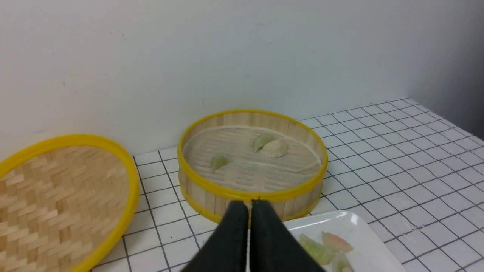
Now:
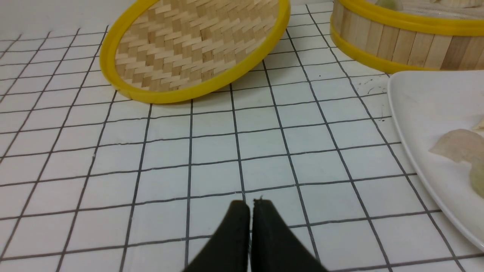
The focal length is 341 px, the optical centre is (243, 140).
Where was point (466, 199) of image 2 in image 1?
out of view
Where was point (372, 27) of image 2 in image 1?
[207, 195]
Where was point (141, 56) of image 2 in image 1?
out of view
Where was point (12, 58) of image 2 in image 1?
out of view
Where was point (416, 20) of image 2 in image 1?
[236, 194]
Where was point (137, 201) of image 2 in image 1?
out of view
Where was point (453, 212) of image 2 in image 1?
out of view
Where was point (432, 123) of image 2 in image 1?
out of view
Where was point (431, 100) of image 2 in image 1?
hidden
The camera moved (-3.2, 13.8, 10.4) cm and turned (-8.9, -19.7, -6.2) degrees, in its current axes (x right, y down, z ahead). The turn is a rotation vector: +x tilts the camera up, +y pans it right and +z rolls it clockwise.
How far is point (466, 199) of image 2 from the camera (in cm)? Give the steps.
Match in image 1: out of view, so can't triangulate
Depth by eye ≈ 26.9 cm
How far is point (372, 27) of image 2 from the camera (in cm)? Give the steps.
Match in image 1: (207, 195)
Lens distortion: small
Without the rotation = (207, 195) rotated by (8.9, 19.7, 6.2) degrees = (323, 144)
Shift in y = 144 - 27 = 117 px
Pixels from centre = 144 - 140 = 4 px
Depth = (focal length × move down - pixels from centre × move ahead) / shift = (341 × 13.8 - 4 × 10.4) / 117 = (4705.8 - 41.6) / 117 = 4664.2 / 117 = 39.9 cm
